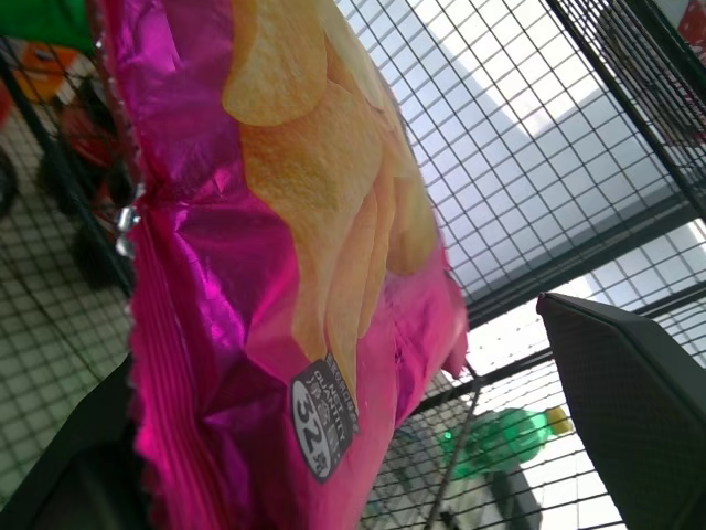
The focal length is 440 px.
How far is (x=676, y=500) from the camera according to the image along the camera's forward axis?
0.064 m

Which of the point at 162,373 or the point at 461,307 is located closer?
the point at 162,373

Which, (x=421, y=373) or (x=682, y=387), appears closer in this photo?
(x=682, y=387)

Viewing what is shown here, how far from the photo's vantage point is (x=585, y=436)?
8.6 centimetres

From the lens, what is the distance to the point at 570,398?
0.301 ft

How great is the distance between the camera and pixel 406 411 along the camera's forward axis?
11.5 cm

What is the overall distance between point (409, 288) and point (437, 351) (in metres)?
0.025

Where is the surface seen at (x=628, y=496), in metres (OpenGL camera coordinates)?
(0.047, -0.039, -0.072)

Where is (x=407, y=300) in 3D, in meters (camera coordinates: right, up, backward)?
(0.016, -0.010, -0.119)

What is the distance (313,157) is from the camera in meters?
0.076

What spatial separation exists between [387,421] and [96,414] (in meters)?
0.056

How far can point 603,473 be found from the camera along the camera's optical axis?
0.079 m

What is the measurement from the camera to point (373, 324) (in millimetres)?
95

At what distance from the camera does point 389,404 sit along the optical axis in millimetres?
97

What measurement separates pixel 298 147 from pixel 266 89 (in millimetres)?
11

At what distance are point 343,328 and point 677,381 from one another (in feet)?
0.171

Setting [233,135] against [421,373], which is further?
[421,373]
